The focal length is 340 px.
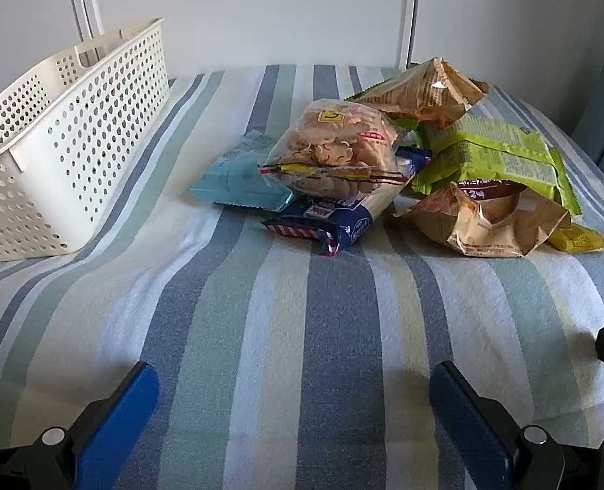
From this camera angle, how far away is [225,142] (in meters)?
0.283

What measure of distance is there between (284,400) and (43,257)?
20.9 centimetres

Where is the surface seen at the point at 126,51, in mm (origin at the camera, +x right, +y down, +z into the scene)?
(-147, -171, 225)

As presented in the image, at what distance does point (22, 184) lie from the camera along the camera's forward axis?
5.53 inches

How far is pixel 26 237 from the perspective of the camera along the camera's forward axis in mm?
179

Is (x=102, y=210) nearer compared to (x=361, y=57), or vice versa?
(x=102, y=210)

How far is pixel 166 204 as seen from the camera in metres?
0.230

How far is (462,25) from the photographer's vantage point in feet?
1.209

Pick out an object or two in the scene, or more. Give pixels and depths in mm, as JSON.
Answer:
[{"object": "striped cloth", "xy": [296, 351], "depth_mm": 118}, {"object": "pale blue packet", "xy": [241, 177], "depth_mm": 205}, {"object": "dark blue packet", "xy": [339, 221], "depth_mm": 185}]

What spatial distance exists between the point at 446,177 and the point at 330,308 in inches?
5.83

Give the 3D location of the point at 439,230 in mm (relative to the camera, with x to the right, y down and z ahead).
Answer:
(72, -8, 167)

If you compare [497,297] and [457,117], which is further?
[457,117]

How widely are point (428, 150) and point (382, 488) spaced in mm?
220

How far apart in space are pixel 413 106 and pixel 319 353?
172 mm

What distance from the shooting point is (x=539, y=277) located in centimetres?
14.2

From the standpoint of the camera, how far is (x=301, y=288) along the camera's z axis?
0.139 m

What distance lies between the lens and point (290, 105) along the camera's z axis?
33.2 cm

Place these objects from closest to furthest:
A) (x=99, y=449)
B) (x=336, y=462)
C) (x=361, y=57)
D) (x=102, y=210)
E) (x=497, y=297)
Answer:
1. (x=99, y=449)
2. (x=336, y=462)
3. (x=497, y=297)
4. (x=102, y=210)
5. (x=361, y=57)
